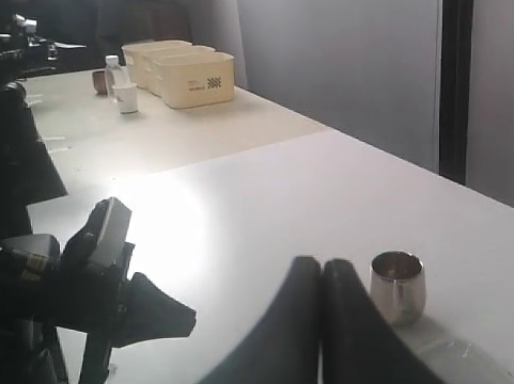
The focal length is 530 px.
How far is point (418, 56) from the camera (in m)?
1.54
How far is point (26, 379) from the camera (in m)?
0.49
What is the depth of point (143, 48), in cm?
207.1
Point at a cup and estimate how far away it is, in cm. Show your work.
Position in the image: (396, 287)
Opposite edges: (398, 251), (398, 325)
Size in the image = 325 - 251 = 74 px
Real size ≈ 9.3 cm
Distance from the camera = focal length × real size / size in the image = 530 × 9.3 / 74 = 66.6 cm
